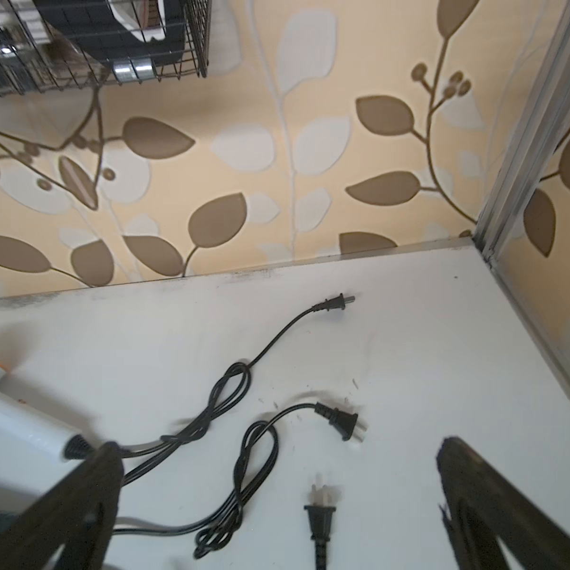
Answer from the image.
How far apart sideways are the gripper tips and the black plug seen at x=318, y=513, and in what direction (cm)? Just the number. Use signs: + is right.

4.1

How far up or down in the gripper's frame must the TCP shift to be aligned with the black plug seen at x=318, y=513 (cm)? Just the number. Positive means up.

-23.0

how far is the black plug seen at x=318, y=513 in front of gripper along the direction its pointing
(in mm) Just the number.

116

